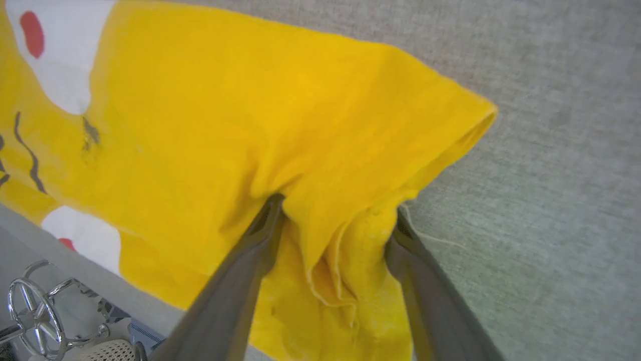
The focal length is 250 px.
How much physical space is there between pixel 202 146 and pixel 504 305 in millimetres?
126

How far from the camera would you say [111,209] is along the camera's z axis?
122 mm

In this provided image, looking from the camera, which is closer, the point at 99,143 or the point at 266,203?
the point at 266,203

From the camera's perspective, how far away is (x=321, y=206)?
0.085 metres

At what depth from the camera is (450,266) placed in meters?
0.087

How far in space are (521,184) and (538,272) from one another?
3.1cm

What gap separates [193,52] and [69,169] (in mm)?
103

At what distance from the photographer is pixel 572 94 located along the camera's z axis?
67mm

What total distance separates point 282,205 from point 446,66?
0.072 metres

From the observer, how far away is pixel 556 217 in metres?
0.074

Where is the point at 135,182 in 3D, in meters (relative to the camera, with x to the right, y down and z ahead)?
(-0.088, 0.002, 0.116)

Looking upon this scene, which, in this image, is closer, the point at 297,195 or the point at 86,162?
the point at 297,195

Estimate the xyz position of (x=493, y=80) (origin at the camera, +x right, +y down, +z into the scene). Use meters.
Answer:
(0.051, -0.029, 0.072)

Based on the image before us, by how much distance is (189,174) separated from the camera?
10.2cm

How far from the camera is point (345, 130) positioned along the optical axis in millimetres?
84

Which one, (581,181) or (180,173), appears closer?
(581,181)

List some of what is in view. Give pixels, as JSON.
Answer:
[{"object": "metal wheel", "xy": [29, 306]}]

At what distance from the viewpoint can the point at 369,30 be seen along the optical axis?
0.079 metres
